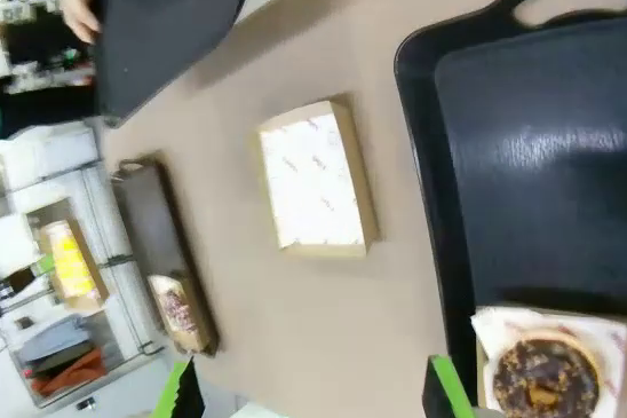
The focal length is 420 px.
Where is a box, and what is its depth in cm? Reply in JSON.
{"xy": [314, 178], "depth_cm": 41.9}
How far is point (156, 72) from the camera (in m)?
0.376
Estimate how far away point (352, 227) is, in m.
0.401
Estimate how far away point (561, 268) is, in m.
0.265
